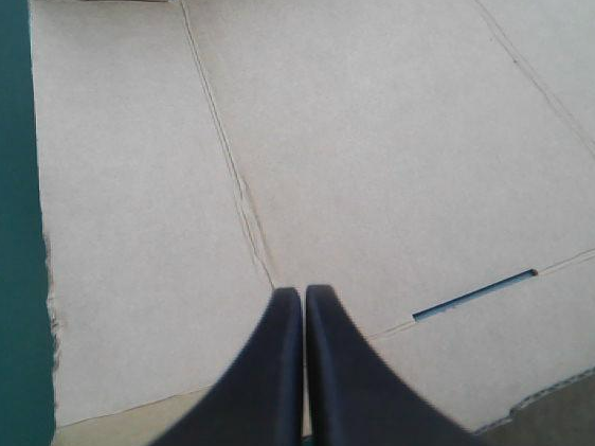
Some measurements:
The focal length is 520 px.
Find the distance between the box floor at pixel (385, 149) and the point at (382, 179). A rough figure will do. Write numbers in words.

Two centimetres.

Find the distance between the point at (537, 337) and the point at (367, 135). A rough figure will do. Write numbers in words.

Twelve centimetres.

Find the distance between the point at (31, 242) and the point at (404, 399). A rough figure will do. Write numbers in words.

Twenty-five centimetres.

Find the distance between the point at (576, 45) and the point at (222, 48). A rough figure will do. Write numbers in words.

Twenty centimetres.

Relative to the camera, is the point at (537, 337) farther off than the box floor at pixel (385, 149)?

No.

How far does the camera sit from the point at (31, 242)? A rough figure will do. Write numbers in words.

Twenty-seven centimetres.

